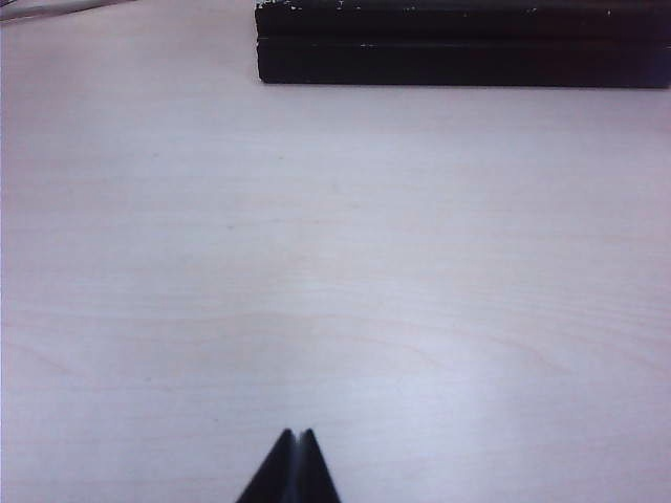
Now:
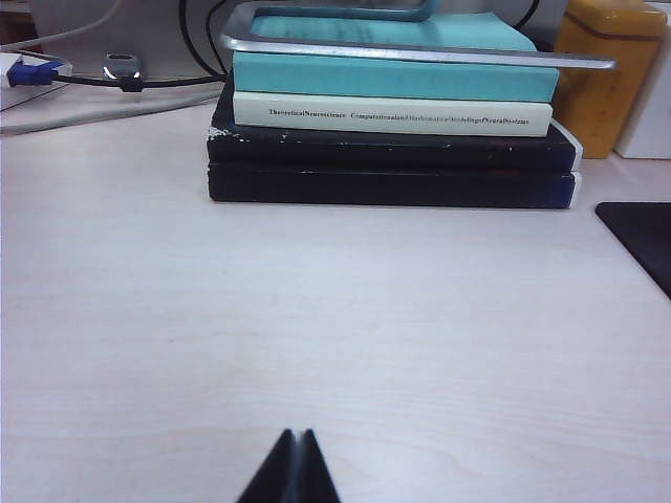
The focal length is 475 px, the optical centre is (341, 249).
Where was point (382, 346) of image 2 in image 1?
[454, 237]
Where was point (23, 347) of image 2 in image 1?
[80, 231]
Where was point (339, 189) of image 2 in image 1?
[403, 66]
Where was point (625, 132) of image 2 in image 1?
out of view
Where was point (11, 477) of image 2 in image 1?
[77, 357]
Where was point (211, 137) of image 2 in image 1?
[259, 5]
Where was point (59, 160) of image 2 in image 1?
[100, 42]
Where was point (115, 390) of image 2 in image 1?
[176, 274]
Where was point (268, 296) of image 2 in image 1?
[328, 183]
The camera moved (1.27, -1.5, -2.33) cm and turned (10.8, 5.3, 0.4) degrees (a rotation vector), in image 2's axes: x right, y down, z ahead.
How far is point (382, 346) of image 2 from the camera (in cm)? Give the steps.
Match in image 1: (454, 237)
Lens distortion: small
Corrected for the turn = (454, 237) rotated by (-10.8, -5.3, -0.4) degrees = (410, 326)
Parallax in x = 410 - 382 = 28 px
Pixels from centre = 410 - 341 = 69 px
Depth = (focal length * move right - pixels from centre * move ahead) / parallax = (475 * 1.27 - 69 * (-2.33)) / 28 = (603.25 - (-160.77)) / 28 = 764.02 / 28 = 27.3 cm
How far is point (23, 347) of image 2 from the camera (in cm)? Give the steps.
Match in image 1: (80, 231)
Lens distortion: small
Corrected for the turn = (80, 231) rotated by (-10.8, -5.3, -0.4) degrees = (16, 325)
Parallax in y = 325 - 347 = -22 px
Pixels from centre = 325 - 249 = 76 px
Depth = (focal length * move down - pixels from centre * move ahead) / parallax = (475 * (-1.5) - 76 * (-2.33)) / (-22) = (-712.5 - (-177.08)) / (-22) = -535.42 / (-22) = 24.3 cm
